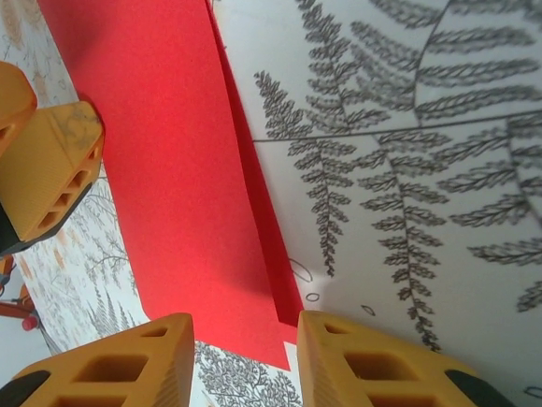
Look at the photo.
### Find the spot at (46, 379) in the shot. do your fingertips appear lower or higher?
In the shot, the fingertips appear higher than the spot at (46, 379).

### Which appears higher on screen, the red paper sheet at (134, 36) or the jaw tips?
In the picture, the red paper sheet at (134, 36) appears higher than the jaw tips.

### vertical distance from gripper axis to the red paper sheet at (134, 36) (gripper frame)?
6.6 centimeters up in the tool frame.

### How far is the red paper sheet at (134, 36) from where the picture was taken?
Close to 11.2 centimeters.

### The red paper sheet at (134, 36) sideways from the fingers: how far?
My estimate is 3.4 centimeters left.

